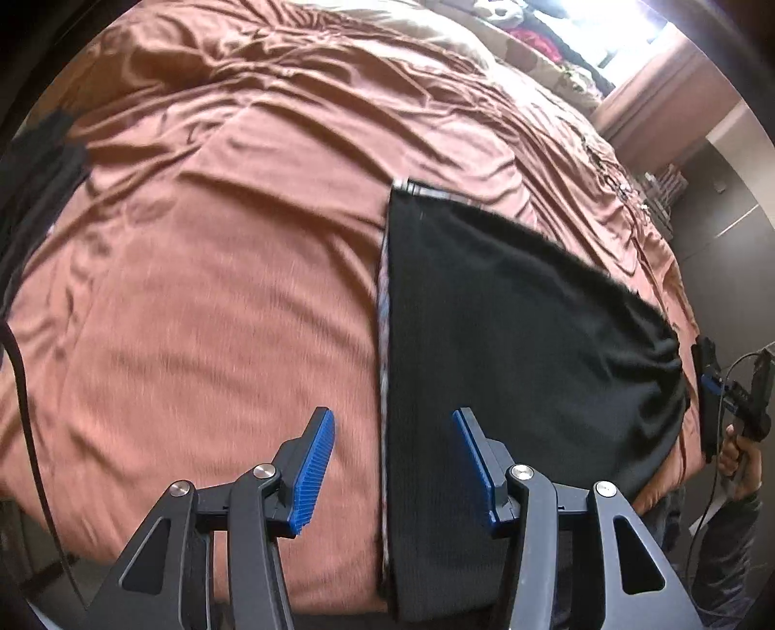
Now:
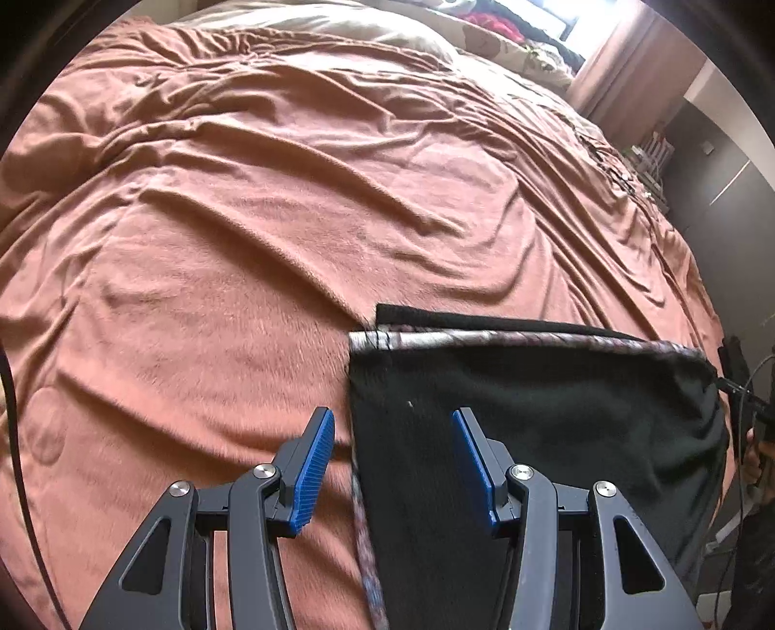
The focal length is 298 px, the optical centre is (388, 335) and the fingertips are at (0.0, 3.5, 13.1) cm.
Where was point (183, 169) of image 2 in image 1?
[284, 96]
